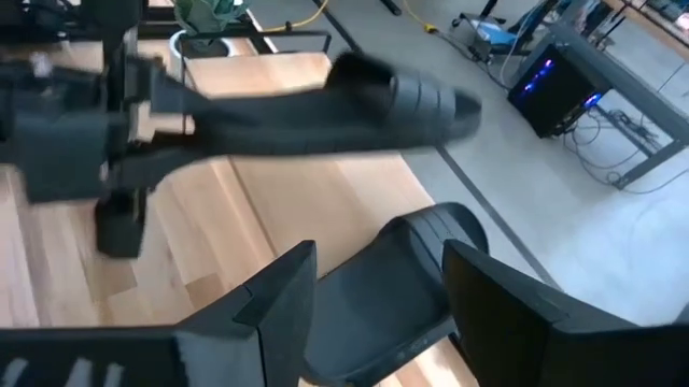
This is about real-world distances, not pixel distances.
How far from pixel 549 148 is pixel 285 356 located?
2951mm

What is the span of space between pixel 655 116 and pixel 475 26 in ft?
5.050

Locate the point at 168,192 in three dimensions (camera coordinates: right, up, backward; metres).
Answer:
(-0.250, 0.003, -0.477)

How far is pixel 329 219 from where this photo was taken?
54.1cm

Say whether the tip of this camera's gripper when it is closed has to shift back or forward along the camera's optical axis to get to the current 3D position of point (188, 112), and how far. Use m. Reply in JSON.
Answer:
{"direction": "forward", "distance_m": 0.120}

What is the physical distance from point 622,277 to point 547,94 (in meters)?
1.376

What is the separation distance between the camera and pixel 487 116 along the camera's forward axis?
8.400ft

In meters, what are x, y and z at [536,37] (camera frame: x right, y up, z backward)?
(1.616, 1.378, -3.012)

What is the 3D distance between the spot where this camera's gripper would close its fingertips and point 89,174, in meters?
0.188

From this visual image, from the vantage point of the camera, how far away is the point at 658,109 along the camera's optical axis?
232.0cm

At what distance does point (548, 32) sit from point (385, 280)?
2974 millimetres

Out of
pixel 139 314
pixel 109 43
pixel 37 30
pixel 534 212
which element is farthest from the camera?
pixel 534 212

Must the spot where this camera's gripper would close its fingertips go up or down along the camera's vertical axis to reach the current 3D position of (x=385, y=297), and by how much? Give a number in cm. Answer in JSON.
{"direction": "down", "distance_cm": 7.0}

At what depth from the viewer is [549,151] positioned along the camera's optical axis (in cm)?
257.0

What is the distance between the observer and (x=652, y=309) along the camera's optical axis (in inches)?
77.32

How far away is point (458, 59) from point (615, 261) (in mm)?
1882

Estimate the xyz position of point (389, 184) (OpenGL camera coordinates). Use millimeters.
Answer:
(68, 19, -628)

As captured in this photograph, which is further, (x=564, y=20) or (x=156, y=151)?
(x=564, y=20)

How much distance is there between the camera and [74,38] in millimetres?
574

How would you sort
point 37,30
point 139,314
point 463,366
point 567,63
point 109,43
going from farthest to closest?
point 567,63 > point 37,30 > point 463,366 > point 139,314 > point 109,43

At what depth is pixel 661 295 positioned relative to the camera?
2.061 m

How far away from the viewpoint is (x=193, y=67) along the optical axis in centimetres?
41.6

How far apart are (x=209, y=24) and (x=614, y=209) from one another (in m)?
2.823

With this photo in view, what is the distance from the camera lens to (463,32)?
323.3 cm

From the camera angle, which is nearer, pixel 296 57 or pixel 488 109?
pixel 296 57

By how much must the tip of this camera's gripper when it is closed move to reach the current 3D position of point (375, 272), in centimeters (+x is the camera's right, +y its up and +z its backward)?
(1.1, -5.0, -20.1)

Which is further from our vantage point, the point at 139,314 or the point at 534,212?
the point at 534,212
